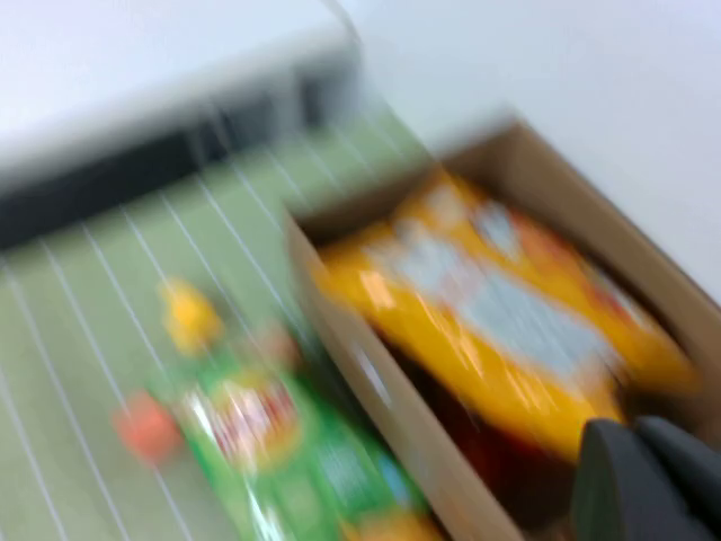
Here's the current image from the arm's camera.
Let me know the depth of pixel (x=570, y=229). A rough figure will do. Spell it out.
fifty-seven centimetres

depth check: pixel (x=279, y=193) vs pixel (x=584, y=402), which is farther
pixel (x=279, y=193)

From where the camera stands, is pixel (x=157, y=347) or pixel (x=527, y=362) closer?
pixel (x=527, y=362)

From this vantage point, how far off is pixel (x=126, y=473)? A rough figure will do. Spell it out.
fifty-two centimetres

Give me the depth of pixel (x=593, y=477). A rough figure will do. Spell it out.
eleven centimetres

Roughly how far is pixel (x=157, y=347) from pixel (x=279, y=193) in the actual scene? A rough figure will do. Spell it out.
nineteen centimetres

